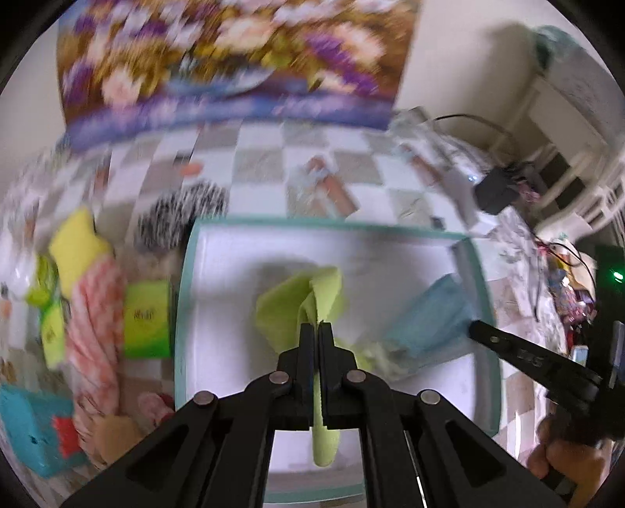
**Checking: how far is the green cloth @ <289, 309> from my camera right now? (in cm)**
about 16.5 cm

**If I'm looking through this camera, how far away is the tray @ <184, 313>? (in cm)**
about 16.3 cm

**does the spot at pixel <476, 262> sit further than 51 cm away from the lens**
no

**Tell me if the spot at pixel <484, 172> is nearer to the camera than 20 cm.**
no

**Report the depth value at the spot at pixel <434, 294>. (in cm)**
about 19.3 cm

**what is distance of the spot at pixel <484, 306> to the camera
(in cm)**
about 20.9 cm

**Looking at this photo, is the spot at pixel <325, 124> farther from the camera than the spot at pixel <455, 270>?**
yes

